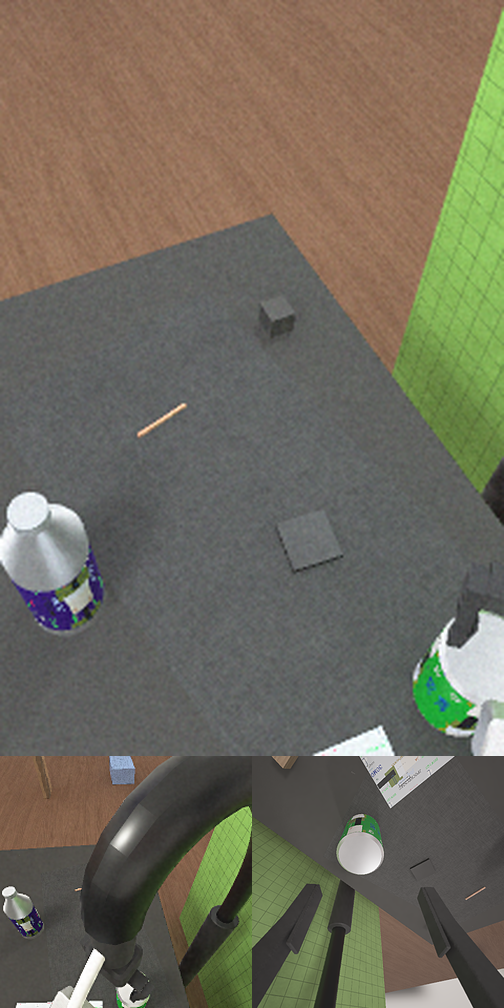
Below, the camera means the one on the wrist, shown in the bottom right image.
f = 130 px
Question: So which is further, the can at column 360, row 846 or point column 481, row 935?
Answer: Point column 481, row 935 is further.

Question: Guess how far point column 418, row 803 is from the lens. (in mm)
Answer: Its depth is about 258 millimeters.

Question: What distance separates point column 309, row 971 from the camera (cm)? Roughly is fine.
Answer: 46 centimeters from the camera.

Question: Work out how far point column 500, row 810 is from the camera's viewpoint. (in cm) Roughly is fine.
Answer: The camera is 28 centimeters from point column 500, row 810.

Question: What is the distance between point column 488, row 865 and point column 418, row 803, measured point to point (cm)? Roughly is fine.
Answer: Estimated: 26 centimeters.

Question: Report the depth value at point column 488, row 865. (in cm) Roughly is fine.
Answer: 37 centimeters.

